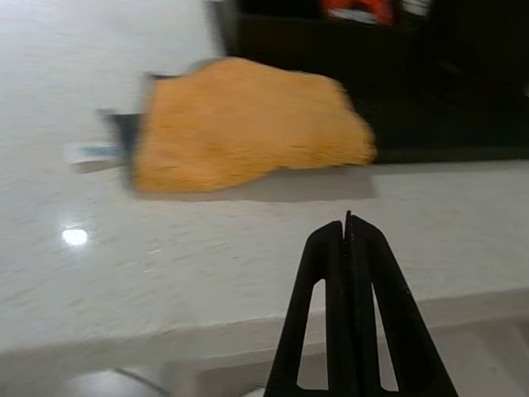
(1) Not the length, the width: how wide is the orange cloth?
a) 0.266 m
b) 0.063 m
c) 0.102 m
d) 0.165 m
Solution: d
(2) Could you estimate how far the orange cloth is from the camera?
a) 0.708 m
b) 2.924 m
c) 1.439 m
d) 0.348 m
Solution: d
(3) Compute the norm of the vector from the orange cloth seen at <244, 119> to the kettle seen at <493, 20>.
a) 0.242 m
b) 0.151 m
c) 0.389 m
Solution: a
